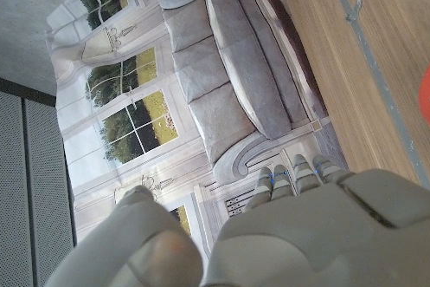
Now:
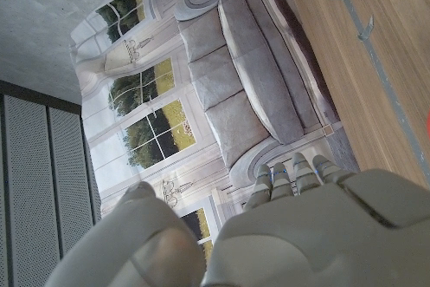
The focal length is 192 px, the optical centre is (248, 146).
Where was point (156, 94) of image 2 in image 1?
[136, 85]
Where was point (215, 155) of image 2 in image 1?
[199, 150]
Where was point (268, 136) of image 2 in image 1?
[254, 131]
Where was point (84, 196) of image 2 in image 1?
[62, 194]
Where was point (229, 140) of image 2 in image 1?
[214, 134]
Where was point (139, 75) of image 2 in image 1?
[120, 64]
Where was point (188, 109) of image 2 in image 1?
[170, 101]
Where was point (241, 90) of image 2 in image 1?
[227, 82]
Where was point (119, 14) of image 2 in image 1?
[101, 0]
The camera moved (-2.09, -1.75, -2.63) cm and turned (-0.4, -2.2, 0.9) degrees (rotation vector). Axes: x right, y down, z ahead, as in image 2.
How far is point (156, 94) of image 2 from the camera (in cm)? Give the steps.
Same point in image 1: (136, 85)
Lens distortion: small, but non-square pixels can throw off triangulation
Estimated depth ~ 63.5 cm
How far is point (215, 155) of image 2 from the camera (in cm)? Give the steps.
Same point in image 1: (199, 150)
Lens distortion: small
Without the rotation = (199, 150) rotated by (0.4, 2.2, -0.9) degrees = (207, 149)
Disparity in x = 207 - 215 = -8 px, too small to triangulate
Estimated depth ~ 59.1 cm
